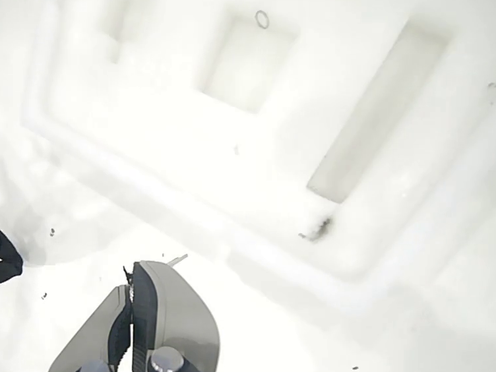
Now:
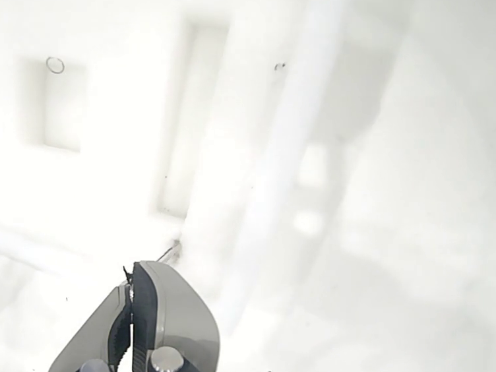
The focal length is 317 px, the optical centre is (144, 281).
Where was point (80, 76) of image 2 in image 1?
[284, 40]
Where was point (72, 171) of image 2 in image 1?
[240, 128]
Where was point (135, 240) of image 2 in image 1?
[285, 209]
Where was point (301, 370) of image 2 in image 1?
[391, 371]
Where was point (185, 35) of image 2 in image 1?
[409, 32]
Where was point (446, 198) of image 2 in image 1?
out of view
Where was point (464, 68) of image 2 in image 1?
out of view
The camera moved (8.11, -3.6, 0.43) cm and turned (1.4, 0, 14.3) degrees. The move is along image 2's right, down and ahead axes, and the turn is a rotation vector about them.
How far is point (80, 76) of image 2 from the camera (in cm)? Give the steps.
Match in image 1: (284, 40)
Lens distortion: too large to triangulate
Estimated depth ≈ 17.5 cm
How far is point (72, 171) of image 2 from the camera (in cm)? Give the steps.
Match in image 1: (240, 128)
Lens distortion: small
With the camera's turn undone = (240, 128) rotated by (-1.4, 0, -14.3) degrees = (200, 119)
Shift in x = 200 - 72 = 128 px
Pixels from centre = 200 - 144 = 56 px
Depth = (focal length × move right - pixels from centre × move ahead) / shift = (317 × 8.11 - 56 × 0.43) / 128 = (2570.87 - 24.08) / 128 = 2546.79 / 128 = 19.9 cm
